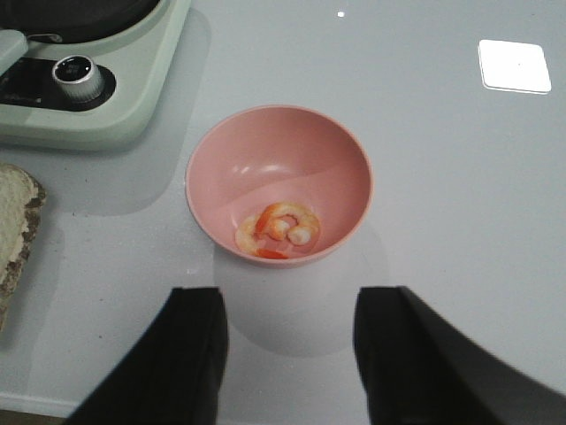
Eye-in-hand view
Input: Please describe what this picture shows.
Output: The picture shows a pink bowl containing a small orange and white food-like item on a pale grey table, with part of a pale green appliance at the upper left, a flat, pale item with a dark, uneven edge at the left, and two dark gripper fingers at the bottom.
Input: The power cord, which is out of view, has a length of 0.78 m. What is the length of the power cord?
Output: The power cord is 0.78 m long.
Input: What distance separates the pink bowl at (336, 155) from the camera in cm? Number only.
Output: 34.3
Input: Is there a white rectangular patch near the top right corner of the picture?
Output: Yes, there is.
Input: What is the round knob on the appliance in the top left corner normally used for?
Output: Adjusting the appliance's setting.
